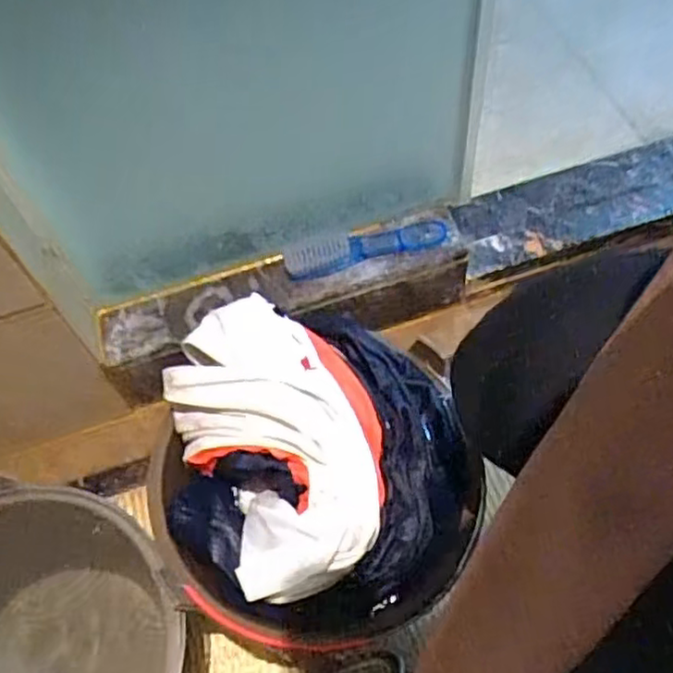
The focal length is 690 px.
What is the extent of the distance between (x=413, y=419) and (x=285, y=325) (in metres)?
0.131

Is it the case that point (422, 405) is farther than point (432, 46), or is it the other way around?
point (432, 46)

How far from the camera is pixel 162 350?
2.516 feet

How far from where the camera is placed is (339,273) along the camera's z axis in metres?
0.782

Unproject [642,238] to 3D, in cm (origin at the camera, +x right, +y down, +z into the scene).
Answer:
(37.3, -12.0, 83.9)

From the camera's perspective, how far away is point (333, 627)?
51.3 cm

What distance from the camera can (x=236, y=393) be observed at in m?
0.547

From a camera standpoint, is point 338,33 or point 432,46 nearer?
point 338,33

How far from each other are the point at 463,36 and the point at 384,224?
215 millimetres

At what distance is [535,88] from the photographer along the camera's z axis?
96.8 cm

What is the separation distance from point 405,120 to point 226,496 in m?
0.436

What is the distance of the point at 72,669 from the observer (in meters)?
0.663

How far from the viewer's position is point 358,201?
0.812m

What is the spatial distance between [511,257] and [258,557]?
1.665ft

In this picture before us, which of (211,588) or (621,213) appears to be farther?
(621,213)

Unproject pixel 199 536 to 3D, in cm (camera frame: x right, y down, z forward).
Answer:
(-11.1, 16.2, 55.6)

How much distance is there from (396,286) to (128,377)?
32.7 centimetres

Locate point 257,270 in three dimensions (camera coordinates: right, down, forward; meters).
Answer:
(-0.093, -0.077, 0.805)

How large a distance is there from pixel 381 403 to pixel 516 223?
0.436 m

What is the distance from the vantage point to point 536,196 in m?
0.914

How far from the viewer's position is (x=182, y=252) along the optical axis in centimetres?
76.8

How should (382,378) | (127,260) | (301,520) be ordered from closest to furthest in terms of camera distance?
(301,520) < (382,378) < (127,260)

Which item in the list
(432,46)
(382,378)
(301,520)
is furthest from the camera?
(432,46)
